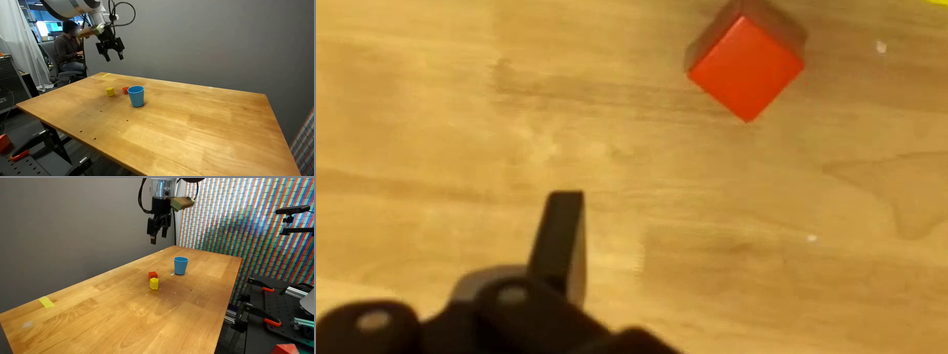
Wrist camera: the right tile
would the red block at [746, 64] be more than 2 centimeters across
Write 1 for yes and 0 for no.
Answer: 1
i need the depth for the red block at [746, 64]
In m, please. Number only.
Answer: 0.314
